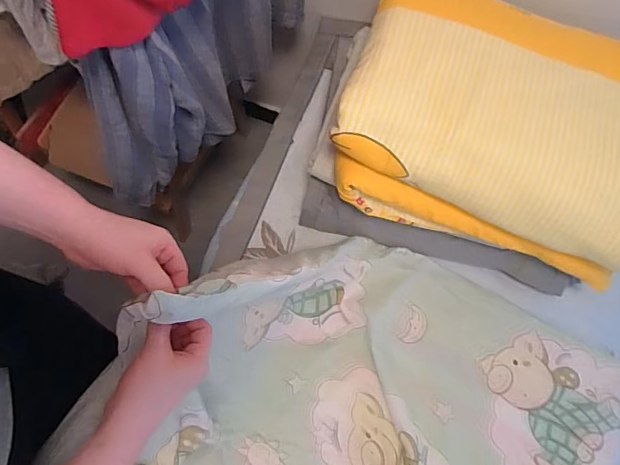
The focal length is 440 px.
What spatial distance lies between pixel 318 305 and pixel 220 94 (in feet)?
1.416

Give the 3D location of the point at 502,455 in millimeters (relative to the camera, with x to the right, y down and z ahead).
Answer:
(332, 386, 787)

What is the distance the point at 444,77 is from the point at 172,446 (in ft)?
2.116

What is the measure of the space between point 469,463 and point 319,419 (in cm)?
26.7

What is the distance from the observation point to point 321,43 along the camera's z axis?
102.2 cm

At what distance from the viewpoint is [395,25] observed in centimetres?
68.1

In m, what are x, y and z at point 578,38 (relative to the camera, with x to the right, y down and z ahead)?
(0.457, -0.331, 0.769)

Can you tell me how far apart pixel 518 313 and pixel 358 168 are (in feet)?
1.457

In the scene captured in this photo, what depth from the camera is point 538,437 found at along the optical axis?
80.3cm

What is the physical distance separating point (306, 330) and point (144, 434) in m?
0.457

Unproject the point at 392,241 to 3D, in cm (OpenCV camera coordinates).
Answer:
(15.9, 1.6, 86.9)

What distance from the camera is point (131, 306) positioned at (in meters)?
0.434

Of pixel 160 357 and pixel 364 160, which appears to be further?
pixel 364 160

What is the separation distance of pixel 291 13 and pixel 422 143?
443mm

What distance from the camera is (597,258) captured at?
669 millimetres

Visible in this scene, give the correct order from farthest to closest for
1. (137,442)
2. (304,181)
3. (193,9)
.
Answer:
(304,181) > (193,9) > (137,442)

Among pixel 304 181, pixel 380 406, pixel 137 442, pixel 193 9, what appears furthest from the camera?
pixel 304 181

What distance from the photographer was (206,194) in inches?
55.95

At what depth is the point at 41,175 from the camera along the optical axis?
38.3cm

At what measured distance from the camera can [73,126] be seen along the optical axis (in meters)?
1.200

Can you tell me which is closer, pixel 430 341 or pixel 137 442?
pixel 137 442

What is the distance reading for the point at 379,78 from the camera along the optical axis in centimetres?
65.8

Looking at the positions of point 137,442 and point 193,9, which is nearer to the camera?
point 137,442
